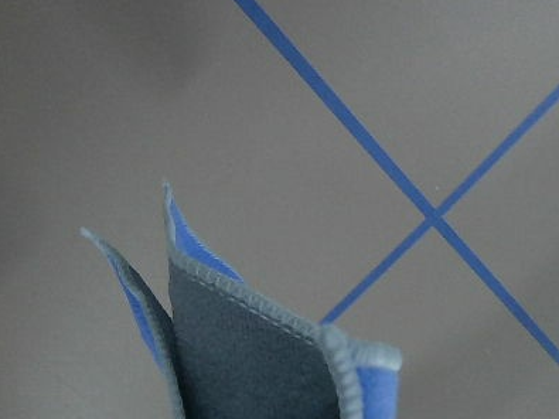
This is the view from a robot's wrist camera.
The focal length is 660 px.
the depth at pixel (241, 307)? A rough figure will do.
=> 143 mm
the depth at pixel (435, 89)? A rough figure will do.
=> 490 mm
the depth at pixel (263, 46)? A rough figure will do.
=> 438 mm
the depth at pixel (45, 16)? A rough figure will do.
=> 391 mm
